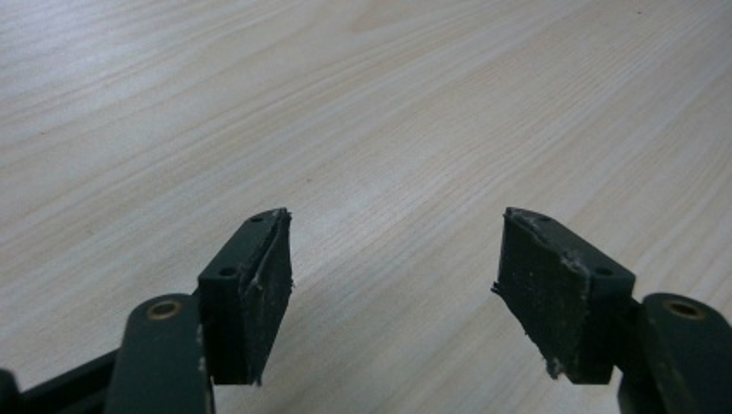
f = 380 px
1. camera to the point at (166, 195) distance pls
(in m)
0.128
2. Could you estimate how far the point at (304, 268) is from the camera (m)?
0.125
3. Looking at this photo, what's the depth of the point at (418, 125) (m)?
0.161
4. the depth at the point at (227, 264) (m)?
0.068
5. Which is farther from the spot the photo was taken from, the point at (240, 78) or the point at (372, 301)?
point at (240, 78)
